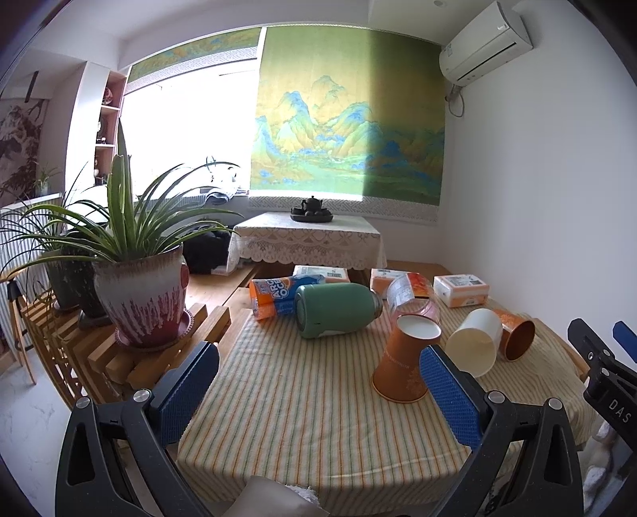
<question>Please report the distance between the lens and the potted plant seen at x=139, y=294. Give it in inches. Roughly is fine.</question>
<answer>10 inches.</answer>
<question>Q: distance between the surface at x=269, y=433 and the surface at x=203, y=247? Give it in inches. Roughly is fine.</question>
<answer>53 inches.</answer>
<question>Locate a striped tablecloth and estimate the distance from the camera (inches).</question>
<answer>x=299, y=397, 10 inches</answer>
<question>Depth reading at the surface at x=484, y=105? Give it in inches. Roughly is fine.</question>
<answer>42 inches.</answer>
